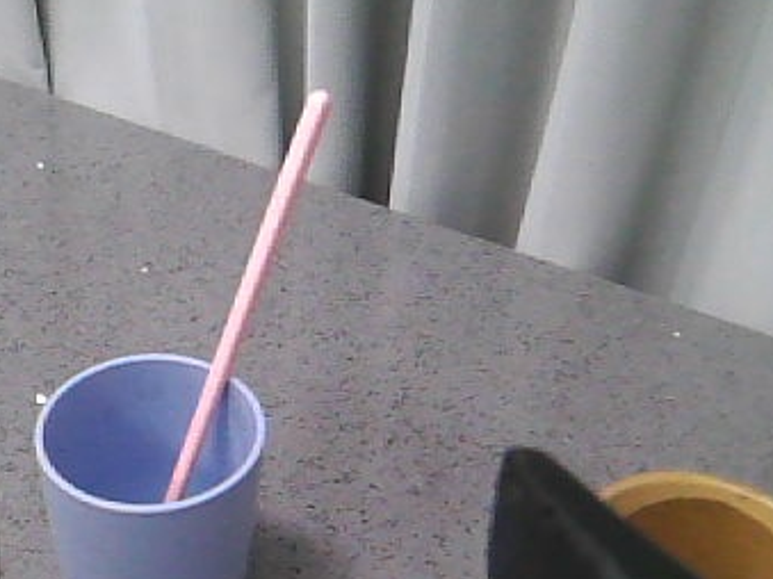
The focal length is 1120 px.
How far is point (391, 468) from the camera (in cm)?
51.6
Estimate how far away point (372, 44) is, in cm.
69.6
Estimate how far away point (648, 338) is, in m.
0.599
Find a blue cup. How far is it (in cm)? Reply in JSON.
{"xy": [153, 571], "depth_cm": 37.1}
